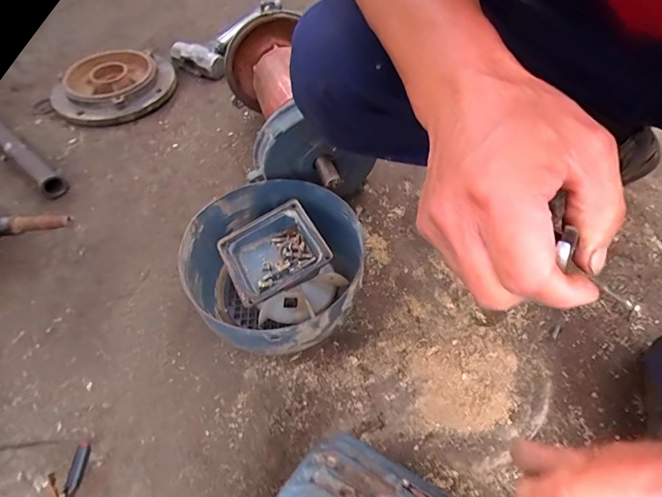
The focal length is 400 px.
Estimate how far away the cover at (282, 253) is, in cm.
52.5
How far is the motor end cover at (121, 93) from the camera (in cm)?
84.6
